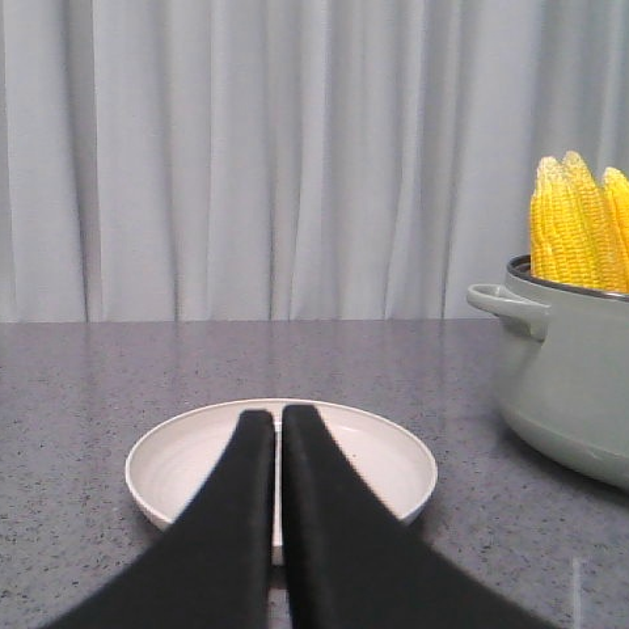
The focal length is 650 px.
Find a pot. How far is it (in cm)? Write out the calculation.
Position in the image: (602, 379)
Endpoints: (569, 467), (615, 293)
Size in the image = sqrt((615 - 569)^2 + (467 - 293)^2) = 180 px
True size: about 12.1 cm
Distance from the camera = focal length * true size / size in the image = 650 * 12.1 / 180 = 43.7 cm
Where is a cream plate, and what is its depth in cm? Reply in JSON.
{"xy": [172, 459], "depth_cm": 44.4}
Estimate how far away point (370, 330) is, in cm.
84.2
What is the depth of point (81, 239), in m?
0.87
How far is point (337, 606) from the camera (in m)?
0.06
